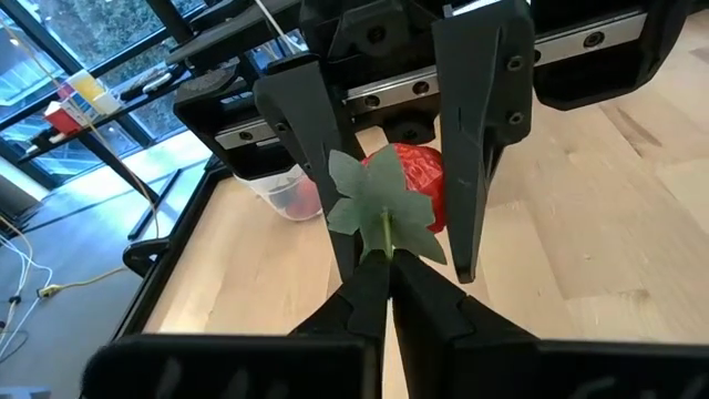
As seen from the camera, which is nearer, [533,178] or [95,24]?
[533,178]

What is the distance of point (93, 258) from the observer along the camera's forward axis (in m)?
2.430

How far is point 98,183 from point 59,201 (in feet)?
1.740

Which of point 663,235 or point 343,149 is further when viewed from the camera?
point 663,235

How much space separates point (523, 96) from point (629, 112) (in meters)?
0.284

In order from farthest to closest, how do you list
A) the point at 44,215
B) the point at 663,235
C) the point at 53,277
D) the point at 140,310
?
1. the point at 44,215
2. the point at 53,277
3. the point at 140,310
4. the point at 663,235

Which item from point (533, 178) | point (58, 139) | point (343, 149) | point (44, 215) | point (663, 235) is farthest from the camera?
point (44, 215)

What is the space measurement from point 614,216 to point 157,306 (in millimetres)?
478

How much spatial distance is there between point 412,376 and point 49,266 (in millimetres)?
3470

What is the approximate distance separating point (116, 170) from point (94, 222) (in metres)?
0.759

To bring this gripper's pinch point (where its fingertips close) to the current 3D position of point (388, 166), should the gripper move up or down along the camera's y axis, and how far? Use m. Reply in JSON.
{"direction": "up", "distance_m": 0.030}

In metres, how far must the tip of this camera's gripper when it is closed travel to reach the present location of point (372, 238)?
0.010

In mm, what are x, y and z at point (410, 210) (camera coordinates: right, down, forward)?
(16, 2, 109)

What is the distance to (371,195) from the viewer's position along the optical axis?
0.113 metres

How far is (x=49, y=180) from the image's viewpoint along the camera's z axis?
3.657 meters

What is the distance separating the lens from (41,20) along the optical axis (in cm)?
273.6

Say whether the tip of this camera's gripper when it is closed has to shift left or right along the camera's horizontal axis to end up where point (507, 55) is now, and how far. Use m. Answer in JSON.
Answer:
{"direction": "right", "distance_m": 0.040}

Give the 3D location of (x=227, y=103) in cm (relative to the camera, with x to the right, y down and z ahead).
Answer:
(-6.2, -4.8, 17.1)

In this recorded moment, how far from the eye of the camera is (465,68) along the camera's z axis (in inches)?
4.52

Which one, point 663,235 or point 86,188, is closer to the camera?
point 663,235

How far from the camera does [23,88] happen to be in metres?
3.100

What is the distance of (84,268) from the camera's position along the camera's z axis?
2.379m

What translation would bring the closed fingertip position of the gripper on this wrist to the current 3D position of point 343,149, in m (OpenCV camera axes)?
(-0.015, -0.039, 0.024)

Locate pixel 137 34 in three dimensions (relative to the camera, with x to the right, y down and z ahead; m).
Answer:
(-1.722, -1.317, 2.781)

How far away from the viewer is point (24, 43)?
283.0cm

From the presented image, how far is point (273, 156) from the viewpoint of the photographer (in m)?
0.196

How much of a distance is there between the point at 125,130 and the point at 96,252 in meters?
1.405
